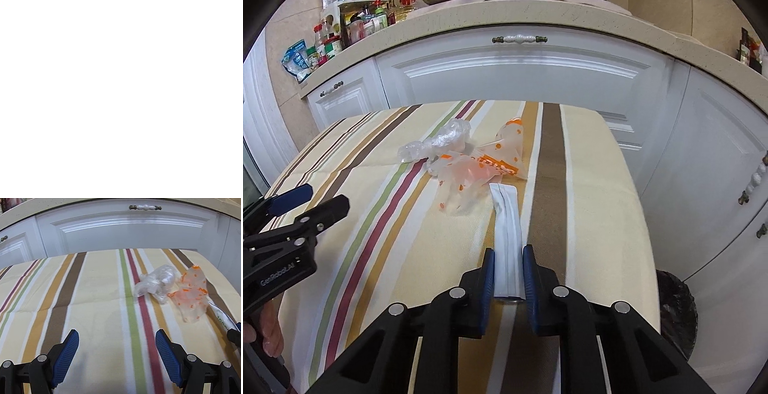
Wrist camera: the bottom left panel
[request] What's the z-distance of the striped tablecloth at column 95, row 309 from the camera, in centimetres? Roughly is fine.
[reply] 20 cm
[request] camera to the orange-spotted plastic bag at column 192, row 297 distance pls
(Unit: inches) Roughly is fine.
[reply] 7 in
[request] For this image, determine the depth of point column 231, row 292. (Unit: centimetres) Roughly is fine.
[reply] 22 cm
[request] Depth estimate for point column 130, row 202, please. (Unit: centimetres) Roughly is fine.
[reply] 37 cm
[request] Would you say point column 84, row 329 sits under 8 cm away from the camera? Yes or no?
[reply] No
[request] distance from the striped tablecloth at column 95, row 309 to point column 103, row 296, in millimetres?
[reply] 32 mm
